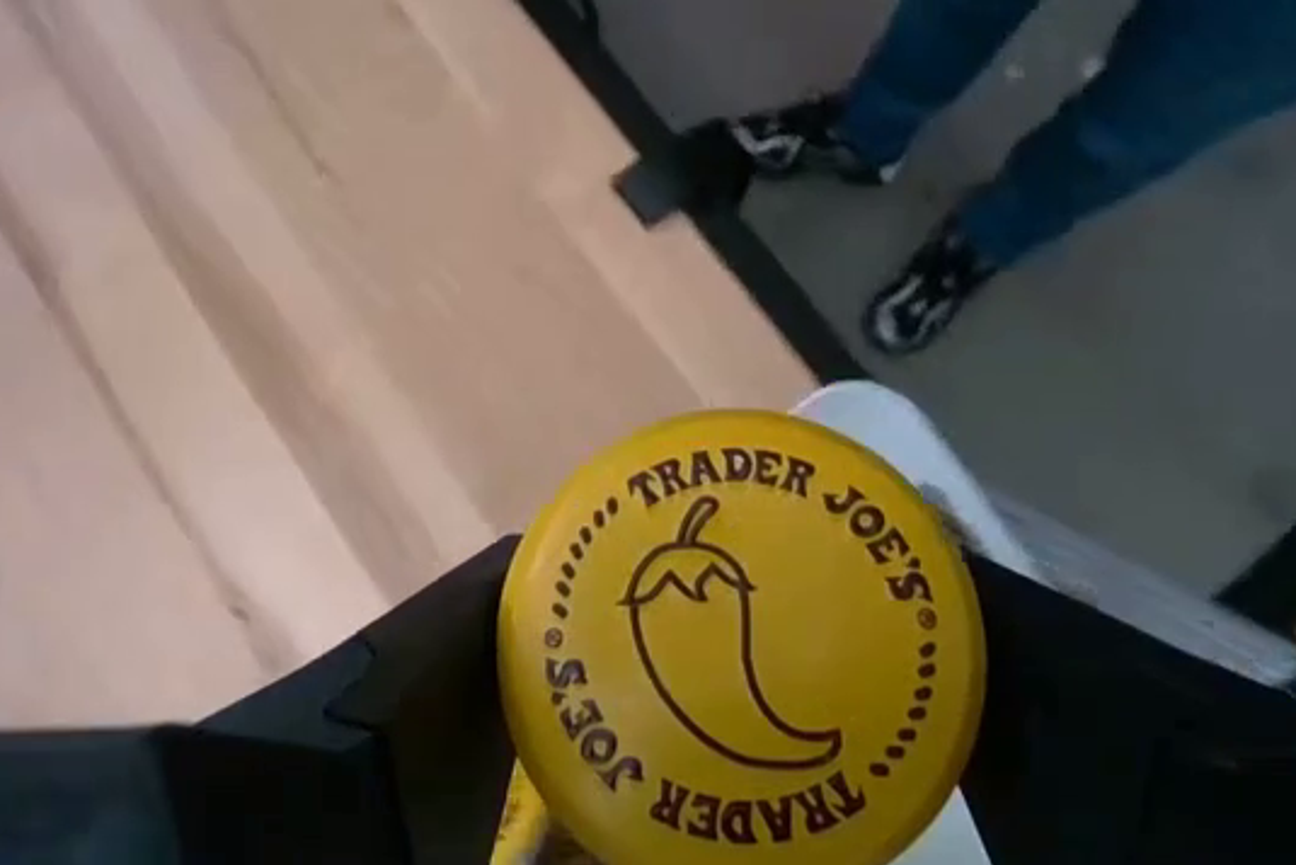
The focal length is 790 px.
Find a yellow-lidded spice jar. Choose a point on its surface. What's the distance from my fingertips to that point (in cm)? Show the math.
Where the fingertips would meet: pixel (711, 581), depth: about 11.0 cm
Yellow-lidded spice jar: pixel (740, 640), depth: about 7.4 cm
Forward = object depth - fingertip depth = 7.4 - 11.0 = -3.6 cm
Right of the fingertips: about 0.0 cm
Down from the fingertips: about 0.0 cm
Total distance = sqrt(forward^2 + right^2 + down^2) = sqrt((-3.6)^2 + 0.0^2 + 0.0^2) = 3.6 cm
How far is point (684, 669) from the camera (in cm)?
7.4
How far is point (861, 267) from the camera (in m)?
1.185
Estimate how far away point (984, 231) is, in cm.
108.6
